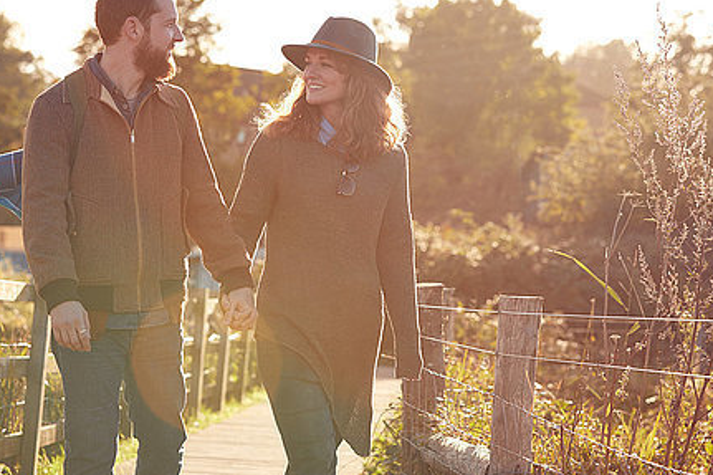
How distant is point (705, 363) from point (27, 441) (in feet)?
12.0

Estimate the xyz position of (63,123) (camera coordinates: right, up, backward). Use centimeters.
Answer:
(-86, 33, -380)

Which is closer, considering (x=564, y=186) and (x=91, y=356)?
(x=91, y=356)

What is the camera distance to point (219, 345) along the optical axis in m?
13.0

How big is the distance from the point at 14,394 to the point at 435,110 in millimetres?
44023

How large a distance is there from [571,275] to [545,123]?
3257 cm

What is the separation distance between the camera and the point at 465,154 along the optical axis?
163 feet

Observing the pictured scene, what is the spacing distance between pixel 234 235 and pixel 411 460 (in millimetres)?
2283

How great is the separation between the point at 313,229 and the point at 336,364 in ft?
1.45

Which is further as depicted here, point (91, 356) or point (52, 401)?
point (52, 401)

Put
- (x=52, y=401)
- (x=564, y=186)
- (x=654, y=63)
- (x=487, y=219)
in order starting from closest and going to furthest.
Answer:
1. (x=654, y=63)
2. (x=52, y=401)
3. (x=564, y=186)
4. (x=487, y=219)

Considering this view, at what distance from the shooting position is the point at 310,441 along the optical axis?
4064 millimetres

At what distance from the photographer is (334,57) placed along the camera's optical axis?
4.33m

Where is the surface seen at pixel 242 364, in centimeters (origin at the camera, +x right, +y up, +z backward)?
(-126, -141, -1450)

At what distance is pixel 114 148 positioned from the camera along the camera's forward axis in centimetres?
388

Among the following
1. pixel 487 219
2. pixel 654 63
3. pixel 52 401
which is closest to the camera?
pixel 654 63

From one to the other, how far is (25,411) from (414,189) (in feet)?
132

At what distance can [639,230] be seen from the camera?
2082cm

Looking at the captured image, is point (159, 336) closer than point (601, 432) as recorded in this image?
Yes

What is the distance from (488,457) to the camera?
5.13 m

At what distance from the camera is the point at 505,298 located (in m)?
4.97

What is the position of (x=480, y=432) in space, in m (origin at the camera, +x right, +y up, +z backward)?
(0.55, -0.86, -5.81)

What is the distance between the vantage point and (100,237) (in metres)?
3.84
